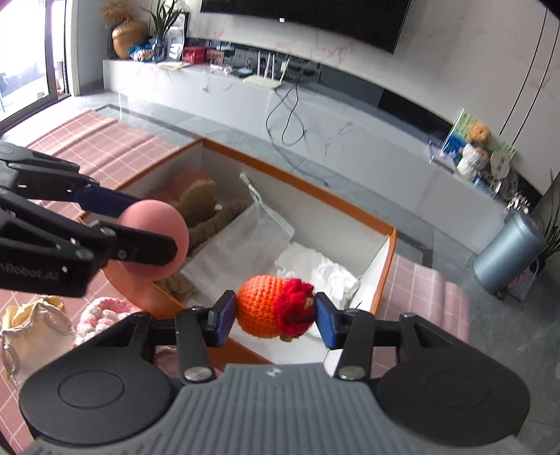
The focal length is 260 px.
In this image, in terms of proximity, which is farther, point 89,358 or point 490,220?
point 490,220

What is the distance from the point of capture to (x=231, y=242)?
313 millimetres

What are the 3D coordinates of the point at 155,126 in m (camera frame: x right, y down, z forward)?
(-0.733, -0.662, 1.384)

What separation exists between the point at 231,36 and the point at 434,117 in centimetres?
133.9

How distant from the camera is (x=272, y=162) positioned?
4.270 ft

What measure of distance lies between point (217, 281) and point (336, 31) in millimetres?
1329

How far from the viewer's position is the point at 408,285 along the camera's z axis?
1.285 feet

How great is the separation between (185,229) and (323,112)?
1.203 m

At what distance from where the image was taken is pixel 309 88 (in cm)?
133.7

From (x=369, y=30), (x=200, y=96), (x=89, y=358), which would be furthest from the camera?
(x=200, y=96)

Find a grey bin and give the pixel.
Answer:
(508, 251)

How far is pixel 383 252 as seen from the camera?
0.997 ft

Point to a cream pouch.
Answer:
(33, 331)

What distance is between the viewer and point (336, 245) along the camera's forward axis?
35.0 cm

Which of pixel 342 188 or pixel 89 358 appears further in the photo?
pixel 342 188

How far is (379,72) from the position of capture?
1.115 m

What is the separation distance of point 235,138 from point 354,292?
128.2 cm

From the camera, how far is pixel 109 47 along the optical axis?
1.498m

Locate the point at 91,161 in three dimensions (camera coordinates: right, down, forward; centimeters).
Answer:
(-39.9, -16.0, 44.7)
